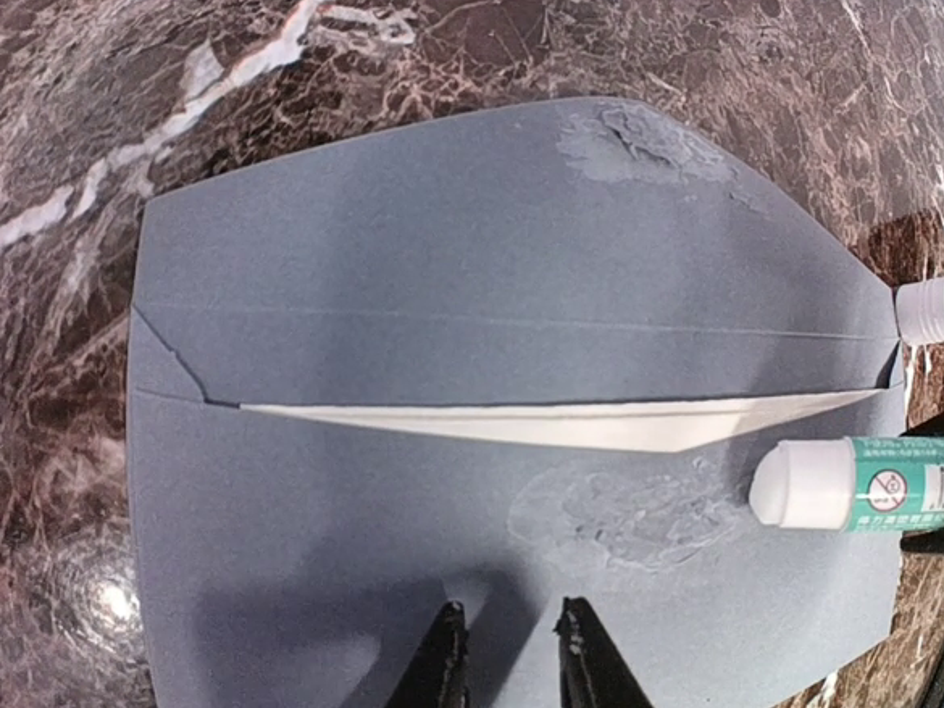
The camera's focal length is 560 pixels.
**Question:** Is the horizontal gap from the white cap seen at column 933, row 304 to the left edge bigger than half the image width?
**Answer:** yes

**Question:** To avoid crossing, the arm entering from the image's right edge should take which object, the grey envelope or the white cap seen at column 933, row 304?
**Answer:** the white cap

